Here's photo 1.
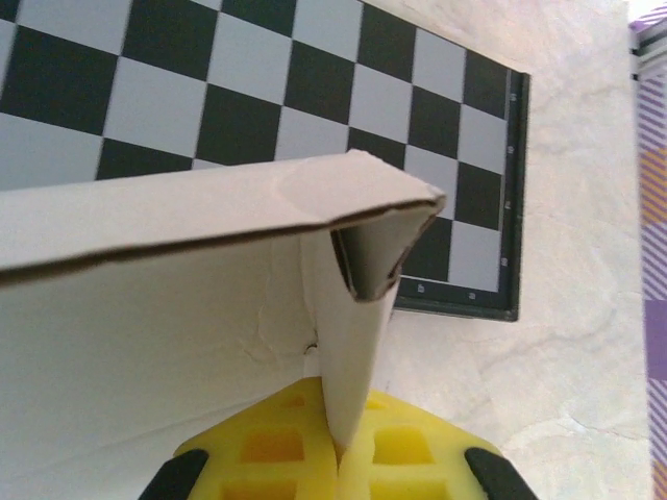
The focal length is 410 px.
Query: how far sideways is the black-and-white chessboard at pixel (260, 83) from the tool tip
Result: left 1.5 inches
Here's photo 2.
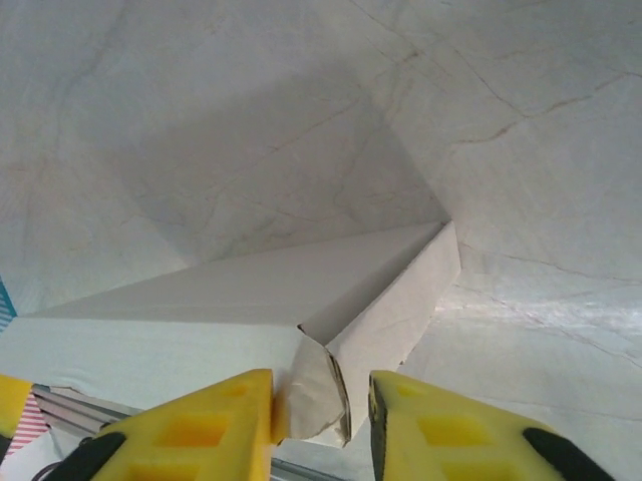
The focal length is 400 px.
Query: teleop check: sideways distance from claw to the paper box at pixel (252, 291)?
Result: left 1.0 inches
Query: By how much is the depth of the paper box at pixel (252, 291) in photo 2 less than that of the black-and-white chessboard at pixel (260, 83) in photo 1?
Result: 2.6 inches
